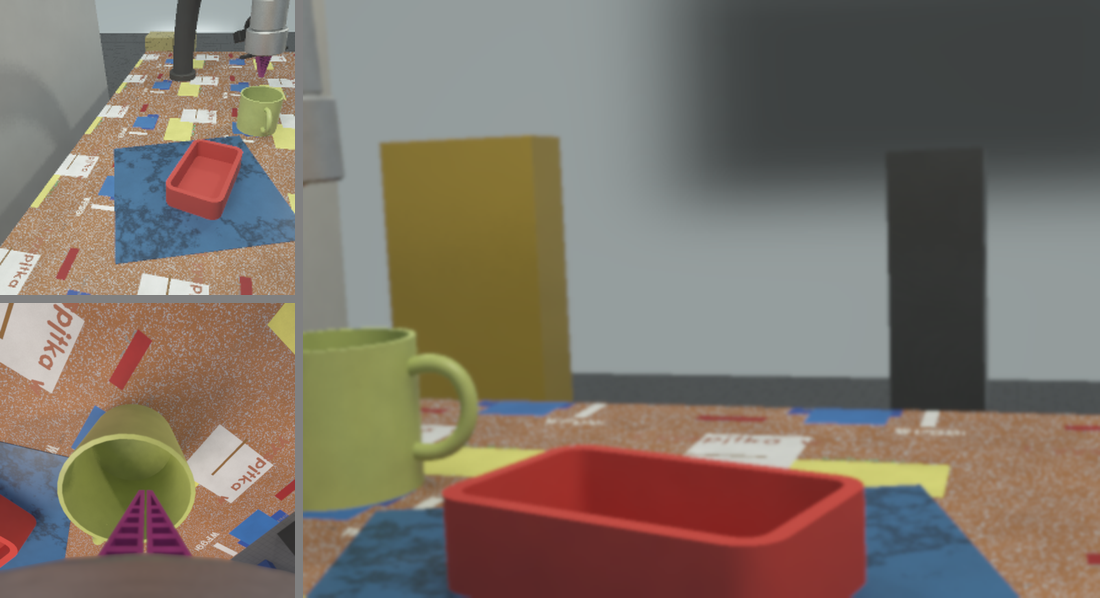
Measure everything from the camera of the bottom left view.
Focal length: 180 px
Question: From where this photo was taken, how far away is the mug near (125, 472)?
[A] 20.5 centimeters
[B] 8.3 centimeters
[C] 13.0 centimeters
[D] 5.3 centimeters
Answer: A

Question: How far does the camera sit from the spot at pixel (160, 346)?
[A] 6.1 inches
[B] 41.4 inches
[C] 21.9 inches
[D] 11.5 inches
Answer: A

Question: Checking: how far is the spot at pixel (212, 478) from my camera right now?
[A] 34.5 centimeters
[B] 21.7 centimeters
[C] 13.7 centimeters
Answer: B

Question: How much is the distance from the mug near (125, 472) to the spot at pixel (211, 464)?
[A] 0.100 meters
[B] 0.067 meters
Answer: A

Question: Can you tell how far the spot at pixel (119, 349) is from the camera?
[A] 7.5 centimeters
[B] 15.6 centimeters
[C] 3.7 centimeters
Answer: B

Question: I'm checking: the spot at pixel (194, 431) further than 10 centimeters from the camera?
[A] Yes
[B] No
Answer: A

